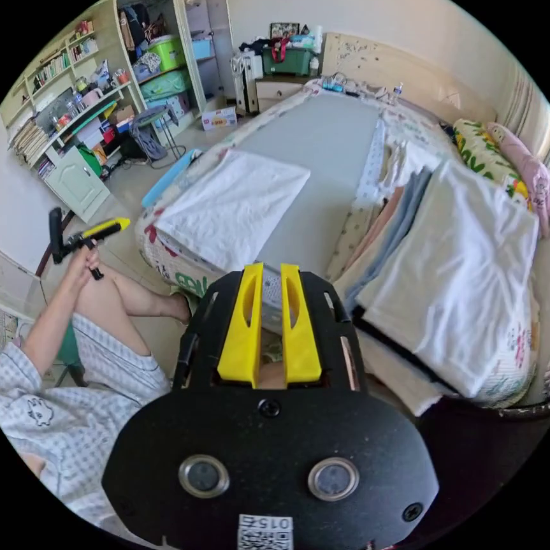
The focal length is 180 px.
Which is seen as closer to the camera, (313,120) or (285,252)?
(285,252)

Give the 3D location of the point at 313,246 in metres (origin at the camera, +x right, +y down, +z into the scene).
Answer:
(0.114, -0.083, 0.519)

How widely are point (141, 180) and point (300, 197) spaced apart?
2330 mm

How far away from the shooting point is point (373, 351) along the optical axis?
0.360 m

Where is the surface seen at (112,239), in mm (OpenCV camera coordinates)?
(-1753, -378, 1458)

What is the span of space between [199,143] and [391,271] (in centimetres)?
271.7

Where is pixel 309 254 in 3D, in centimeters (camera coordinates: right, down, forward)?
(9.8, -5.8, 50.8)

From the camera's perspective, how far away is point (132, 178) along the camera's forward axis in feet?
5.882

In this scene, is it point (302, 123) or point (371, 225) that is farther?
point (302, 123)

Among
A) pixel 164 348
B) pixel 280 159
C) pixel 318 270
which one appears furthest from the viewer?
pixel 164 348

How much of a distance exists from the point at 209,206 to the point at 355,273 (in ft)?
1.626

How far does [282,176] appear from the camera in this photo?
1.987 ft

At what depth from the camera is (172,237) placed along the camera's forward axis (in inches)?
21.15

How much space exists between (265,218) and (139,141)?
7.782ft

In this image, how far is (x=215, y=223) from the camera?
1.756 ft

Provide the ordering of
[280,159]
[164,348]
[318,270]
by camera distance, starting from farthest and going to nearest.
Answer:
[164,348]
[280,159]
[318,270]

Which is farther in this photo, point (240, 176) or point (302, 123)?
point (302, 123)

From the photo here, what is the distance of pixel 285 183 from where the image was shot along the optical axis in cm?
59.3

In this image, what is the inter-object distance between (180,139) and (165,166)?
700 millimetres

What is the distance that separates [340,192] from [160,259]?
740 mm

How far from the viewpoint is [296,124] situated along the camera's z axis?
861 millimetres

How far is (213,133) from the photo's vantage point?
2.016 m

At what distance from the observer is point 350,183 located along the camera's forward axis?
624 mm
